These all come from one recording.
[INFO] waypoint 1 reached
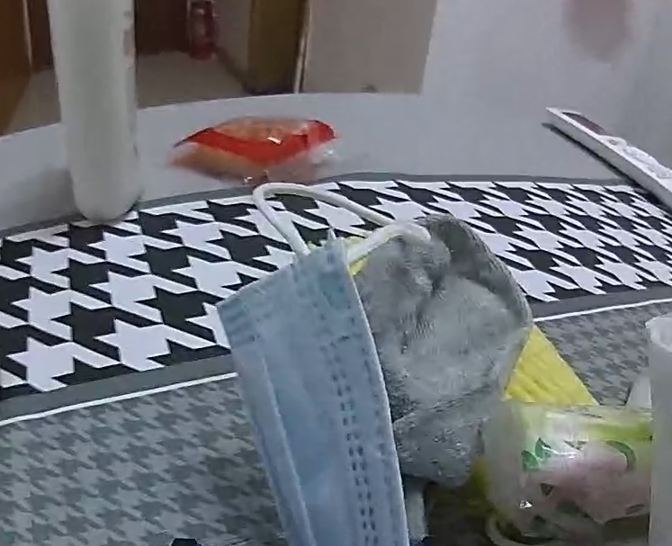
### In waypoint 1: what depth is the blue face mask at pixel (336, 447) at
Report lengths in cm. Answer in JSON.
{"answer_cm": 10.9}

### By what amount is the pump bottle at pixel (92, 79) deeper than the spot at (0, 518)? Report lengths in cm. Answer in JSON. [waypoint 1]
{"answer_cm": 8.9}

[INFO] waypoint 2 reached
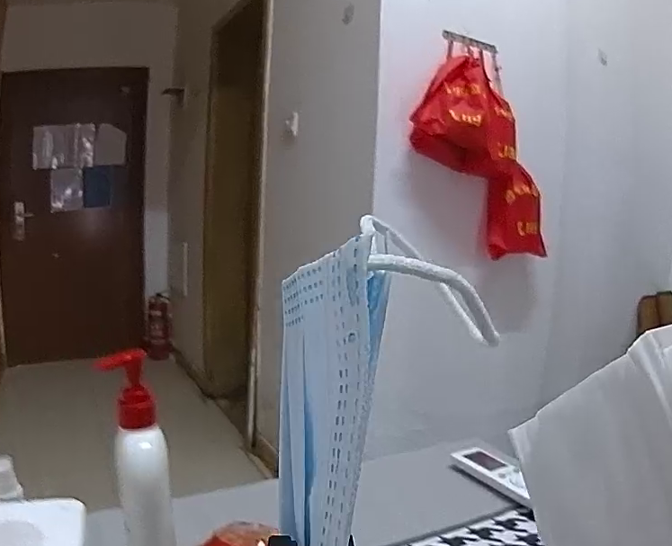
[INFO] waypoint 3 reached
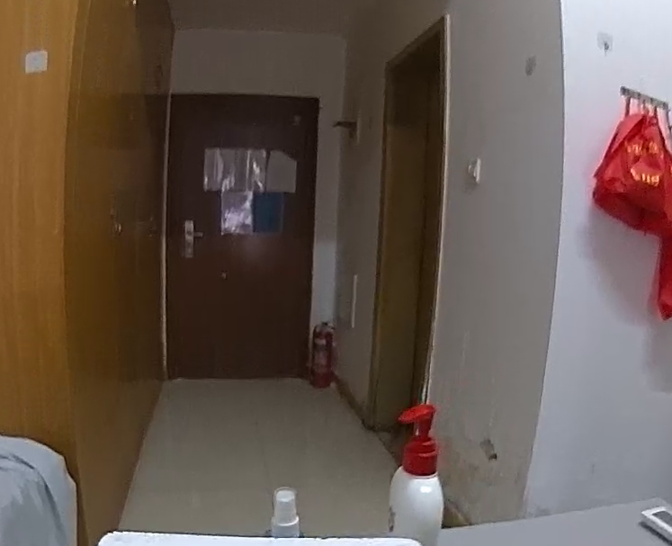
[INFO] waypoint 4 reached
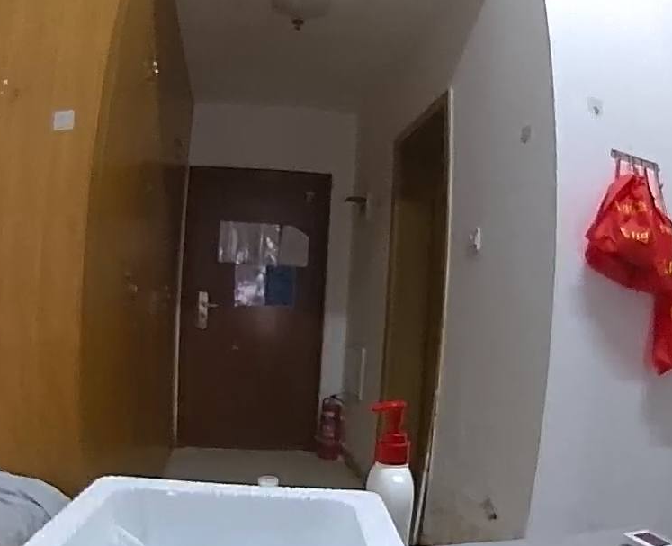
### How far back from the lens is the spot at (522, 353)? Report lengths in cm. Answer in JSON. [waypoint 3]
{"answer_cm": 157.2}

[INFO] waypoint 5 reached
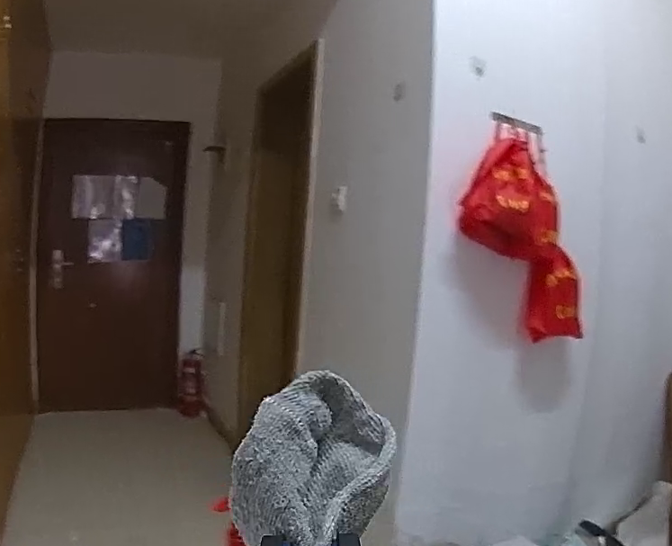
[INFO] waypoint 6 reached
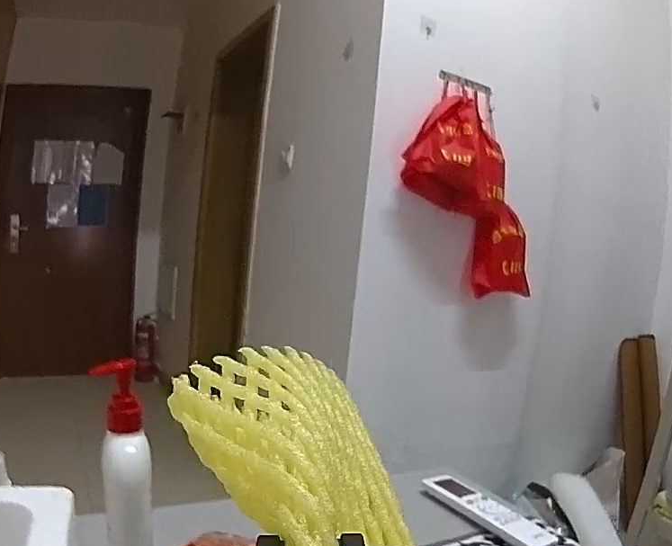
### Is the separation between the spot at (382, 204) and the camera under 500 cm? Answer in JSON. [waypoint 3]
{"answer": true}

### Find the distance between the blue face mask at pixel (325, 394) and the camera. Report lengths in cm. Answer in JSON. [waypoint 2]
{"answer_cm": 9.6}

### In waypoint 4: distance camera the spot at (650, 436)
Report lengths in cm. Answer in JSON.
{"answer_cm": 151.3}

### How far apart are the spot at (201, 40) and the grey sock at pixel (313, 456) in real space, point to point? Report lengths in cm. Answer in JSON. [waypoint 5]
{"answer_cm": 384.6}

